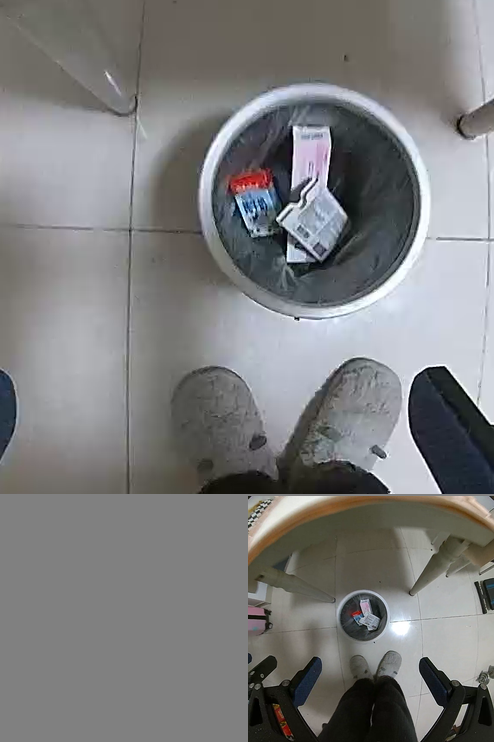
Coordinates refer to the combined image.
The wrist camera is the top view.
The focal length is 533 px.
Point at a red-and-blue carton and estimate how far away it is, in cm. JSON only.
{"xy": [255, 202], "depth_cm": 69.6}
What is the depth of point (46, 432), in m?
0.769
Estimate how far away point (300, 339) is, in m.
0.780
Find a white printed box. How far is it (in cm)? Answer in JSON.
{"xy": [317, 224], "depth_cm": 66.5}
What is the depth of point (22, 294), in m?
0.781
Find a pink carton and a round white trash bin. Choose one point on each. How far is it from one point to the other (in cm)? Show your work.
Pink carton: at (311, 152), depth ≈ 61.2 cm
Round white trash bin: at (412, 232), depth ≈ 52.6 cm
Difference in the image plane ≈ 13.1 cm
Depth difference = 61.2 - 52.6 = 8.6 cm
Total distance = √(difference in the image plane² + depth difference²) = √(13.1² + 8.6²) = 15.7 cm
